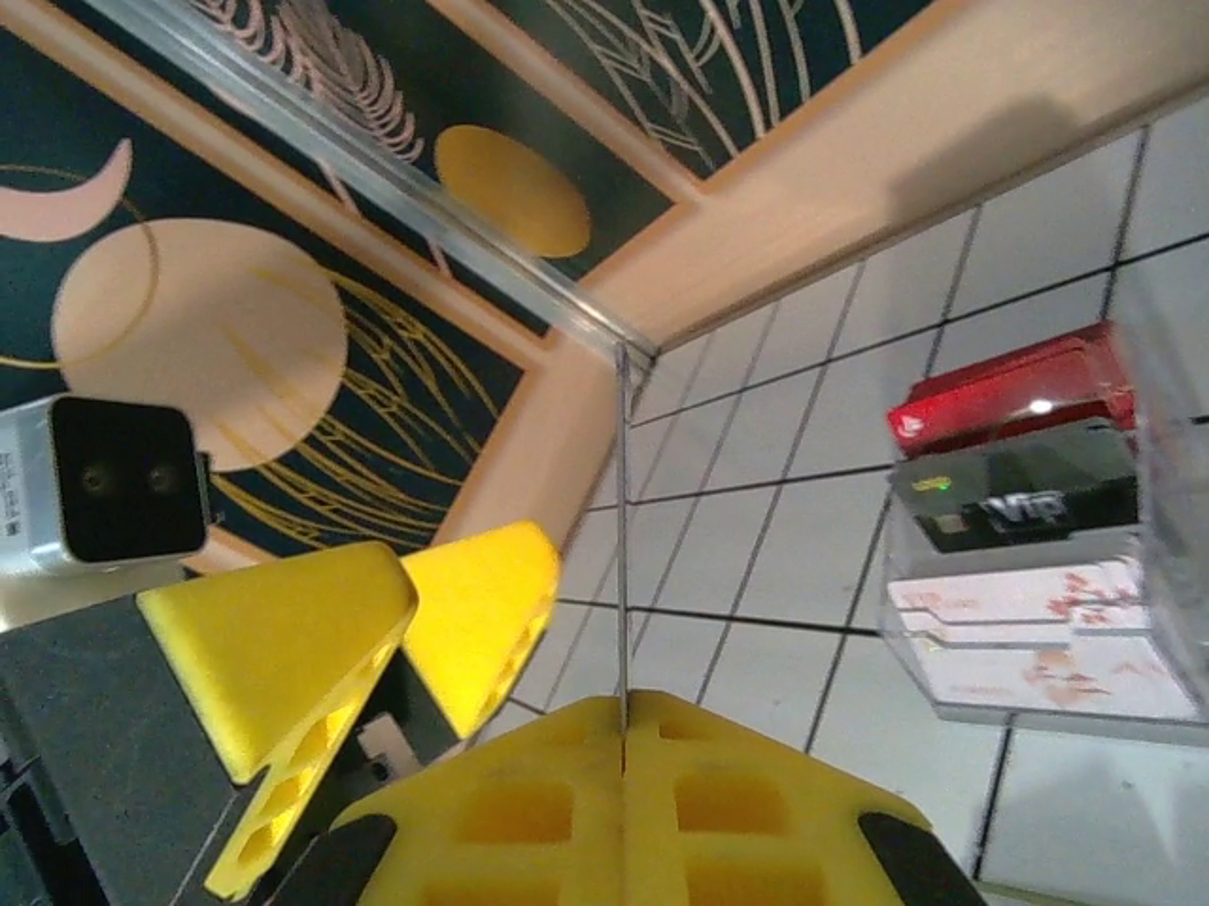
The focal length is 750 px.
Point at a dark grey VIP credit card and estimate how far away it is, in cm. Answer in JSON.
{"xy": [1043, 486], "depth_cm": 26.9}
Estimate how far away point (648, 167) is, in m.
0.645
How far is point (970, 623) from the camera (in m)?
0.282
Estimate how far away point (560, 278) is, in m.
0.856
